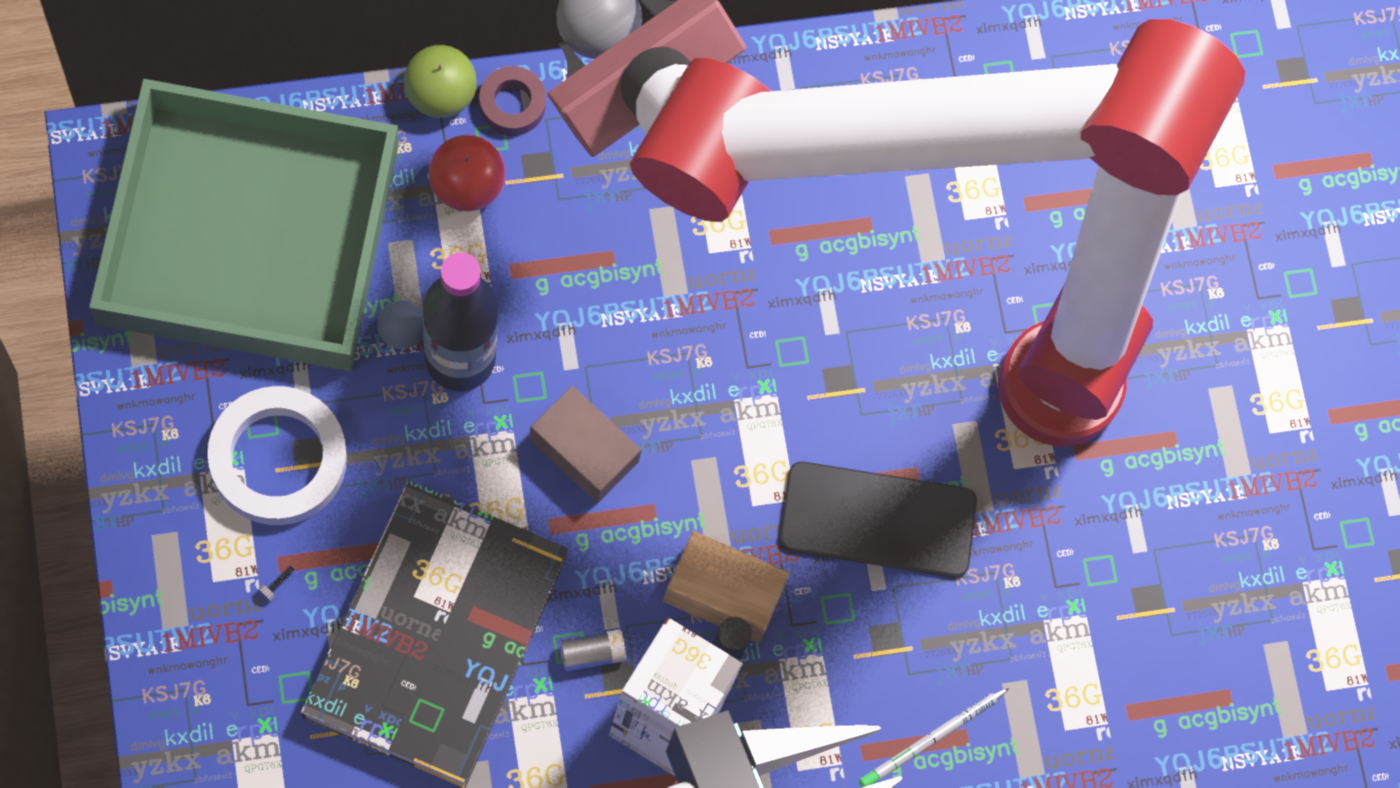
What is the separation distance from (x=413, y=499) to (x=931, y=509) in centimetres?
43.2

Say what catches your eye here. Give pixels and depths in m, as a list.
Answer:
- pen [931,739]: 2.175 m

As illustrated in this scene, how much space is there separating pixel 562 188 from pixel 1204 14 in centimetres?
59.6

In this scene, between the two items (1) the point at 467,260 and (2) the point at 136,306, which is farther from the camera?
(2) the point at 136,306

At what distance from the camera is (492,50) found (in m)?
3.100

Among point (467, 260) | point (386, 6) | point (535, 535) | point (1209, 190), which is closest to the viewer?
point (467, 260)

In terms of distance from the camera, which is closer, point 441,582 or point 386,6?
point 441,582

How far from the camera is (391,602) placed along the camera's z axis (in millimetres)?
2440

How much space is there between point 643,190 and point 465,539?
1.152ft

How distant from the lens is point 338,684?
7.933 ft

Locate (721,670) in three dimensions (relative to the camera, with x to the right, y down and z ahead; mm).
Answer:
(16, 209, 2271)

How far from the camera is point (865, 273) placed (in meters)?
2.582

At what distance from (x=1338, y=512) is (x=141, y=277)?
103.1 centimetres

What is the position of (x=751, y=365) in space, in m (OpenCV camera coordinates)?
(0.044, -0.024, 2.551)

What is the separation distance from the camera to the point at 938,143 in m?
2.047

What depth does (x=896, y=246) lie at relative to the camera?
2591 millimetres

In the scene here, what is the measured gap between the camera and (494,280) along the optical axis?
8.380 feet

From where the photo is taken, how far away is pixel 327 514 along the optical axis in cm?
248.7
